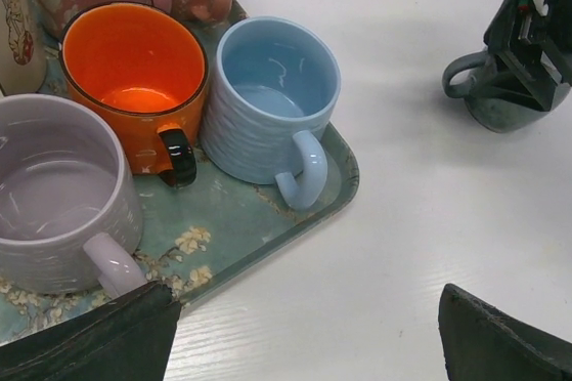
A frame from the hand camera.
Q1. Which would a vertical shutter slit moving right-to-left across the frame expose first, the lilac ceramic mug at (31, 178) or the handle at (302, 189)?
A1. the handle

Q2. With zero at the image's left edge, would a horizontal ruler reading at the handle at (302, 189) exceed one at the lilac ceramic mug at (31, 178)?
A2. yes

